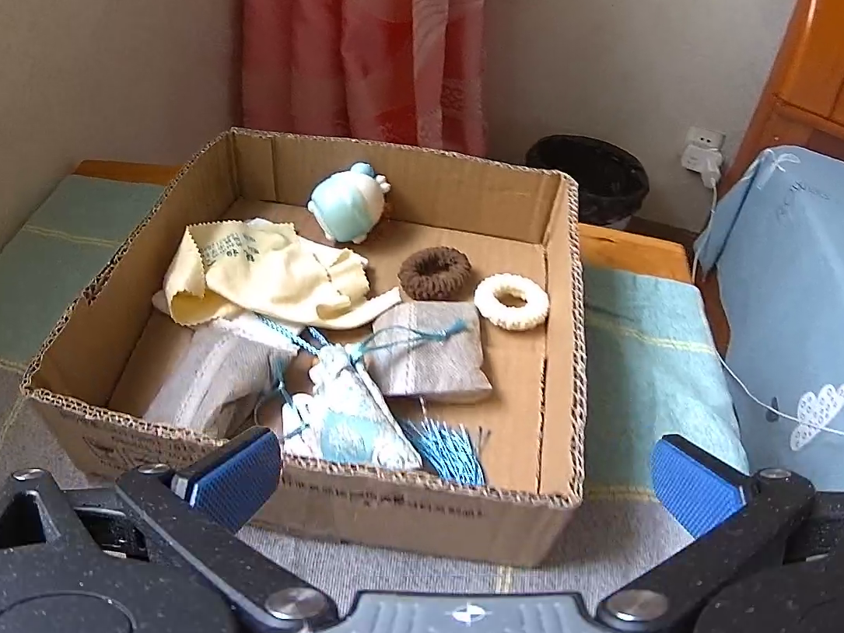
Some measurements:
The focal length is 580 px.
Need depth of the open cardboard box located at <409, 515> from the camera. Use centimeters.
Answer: 23.1 cm
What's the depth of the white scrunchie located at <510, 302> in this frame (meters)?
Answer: 0.381 m
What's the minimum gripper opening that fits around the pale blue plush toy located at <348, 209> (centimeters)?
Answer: 4.9 cm
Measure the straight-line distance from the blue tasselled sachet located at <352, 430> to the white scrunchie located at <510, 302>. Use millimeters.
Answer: 154 mm
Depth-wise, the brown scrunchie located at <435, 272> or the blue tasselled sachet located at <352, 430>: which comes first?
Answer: The blue tasselled sachet
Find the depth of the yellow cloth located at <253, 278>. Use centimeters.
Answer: 34.2 cm
